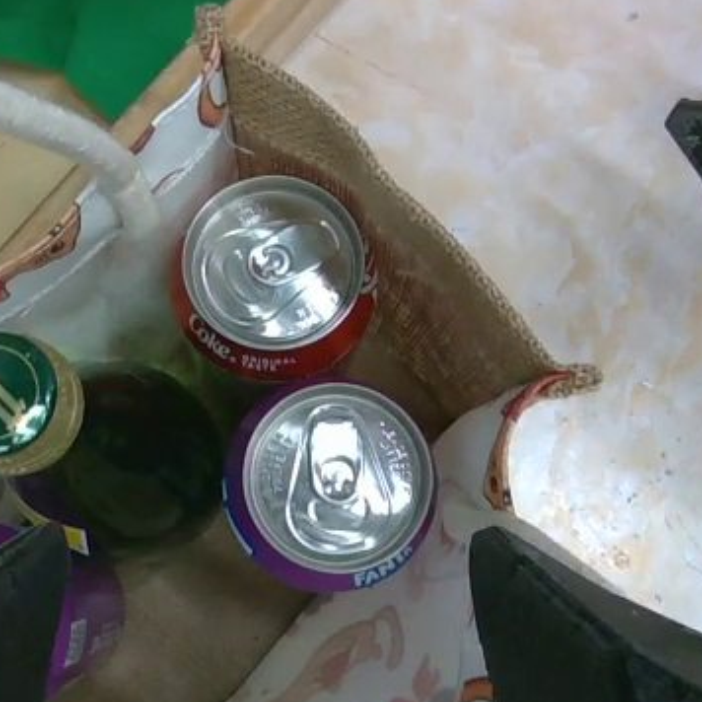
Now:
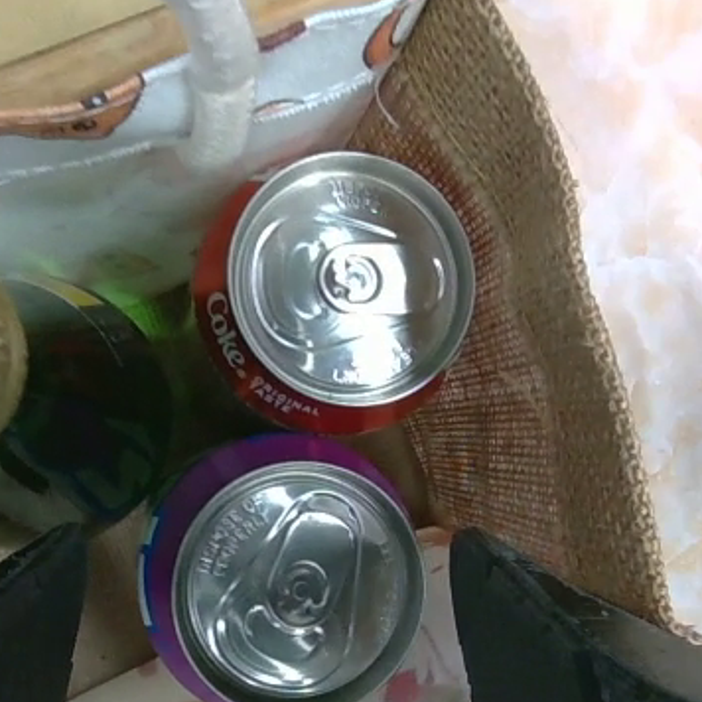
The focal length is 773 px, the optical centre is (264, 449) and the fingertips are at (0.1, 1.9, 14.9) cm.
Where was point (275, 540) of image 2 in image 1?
[305, 453]
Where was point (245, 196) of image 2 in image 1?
[181, 247]
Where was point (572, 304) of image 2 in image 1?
[393, 200]
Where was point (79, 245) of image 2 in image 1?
[99, 336]
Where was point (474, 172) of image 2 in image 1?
[310, 155]
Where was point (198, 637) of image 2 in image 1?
[285, 540]
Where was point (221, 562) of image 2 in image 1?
[277, 485]
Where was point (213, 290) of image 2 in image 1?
[189, 315]
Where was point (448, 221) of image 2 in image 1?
[316, 193]
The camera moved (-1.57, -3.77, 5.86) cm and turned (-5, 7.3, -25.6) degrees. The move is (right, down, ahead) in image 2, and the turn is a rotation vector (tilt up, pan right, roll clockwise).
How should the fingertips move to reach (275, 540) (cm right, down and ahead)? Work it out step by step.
In image 1: (305, 453)
Lens distortion: small
With the camera's turn undone = (305, 453) rotated by (5, -7.3, 25.6) degrees = (219, 383)
Parallax in y = 383 − 540 = -157 px
Pixels from centre = 383 − 449 = -66 px
Depth = (focal length × move down − pixels from centre × move ahead) / parallax = (773 × (-3.77) − (-66) × 5.86) / (-157) = (-2914.21 − (-386.76)) / (-157) = -2527.45 / (-157) = 16.1 cm
Right of the camera = (x − centre x) × depth / focal length = (275 − 264) × 16.1 / 773 = 0.2 cm
Down from the camera = (y − centre y) × depth / focal length = (540 − 449) × 16.1 / 773 = 1.9 cm
From the fingertips = (right, down, depth) − fingertips = (0.2, 1.9, 16.1) − (0.1, 1.9, 14.9) = (0.1, 0.0, 1.2) cm
If I closed now, would that point be between the fingertips? maybe
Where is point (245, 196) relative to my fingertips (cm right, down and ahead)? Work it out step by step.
In image 1: (181, 247)
Lens distortion: small
With the camera's turn undone = (181, 247) rotated by (5, -7.3, 25.6) degrees = (195, 133)
Parallax in y = 133 − 196 = -63 px
Pixels from centre = 133 − 449 = -316 px
Depth = (focal length × move down − pixels from centre × move ahead) / parallax = (773 × (-3.77) − (-316) × 5.86) / (-63) = (-2914.21 − (-1851.76)) / (-63) = -1062.45 / (-63) = 16.9 cm
Right of the camera = (x − centre x) × depth / focal length = (245 − 264) × 16.9 / 773 = -0.4 cm
Down from the camera = (y − centre y) × depth / focal length = (196 − 449) × 16.9 / 773 = -5.5 cm
From the fingertips = (right, down, depth) − fingertips = (-0.4, -5.5, 16.9) − (0.1, 1.9, 14.9) = (-0.5, -7.4, 2.0) cm
If I closed now, would that point be between the fingertips? no
